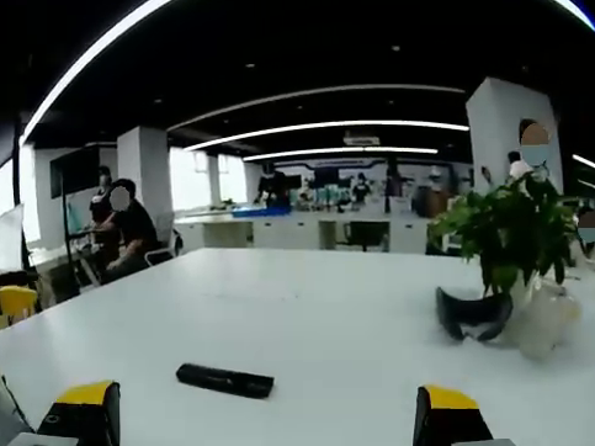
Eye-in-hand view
Please tell me the depth of the spot at (x=270, y=247) as seen from the camera. Give it in centimeters. 305.3 centimetres from the camera.
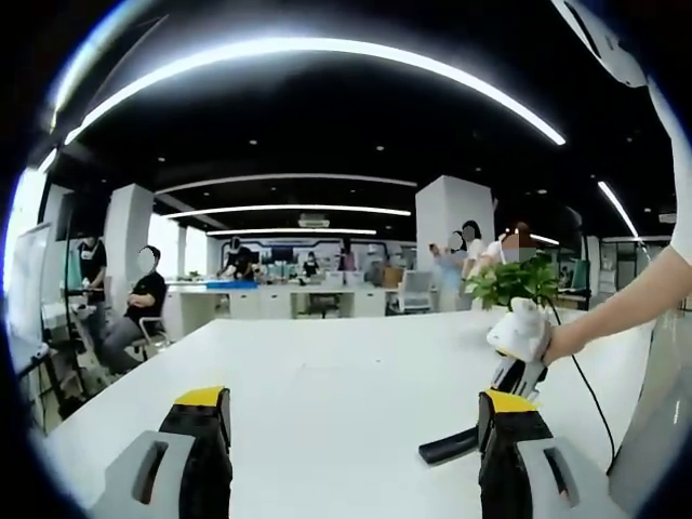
Please tell me the depth of the spot at (x=409, y=416) as seen from the camera. Give it in centimeters. 34.1 centimetres from the camera.
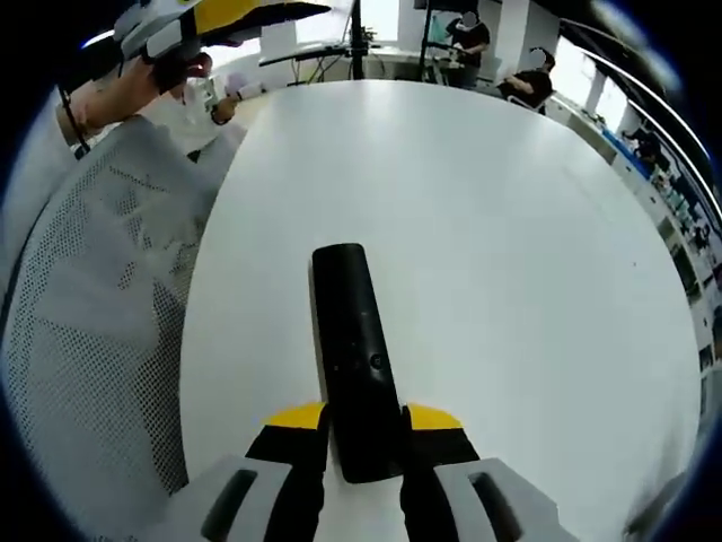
Please tell me the depth of the spot at (x=346, y=216) as seen from the camera. Give it in centimeters. 20.0 centimetres from the camera.
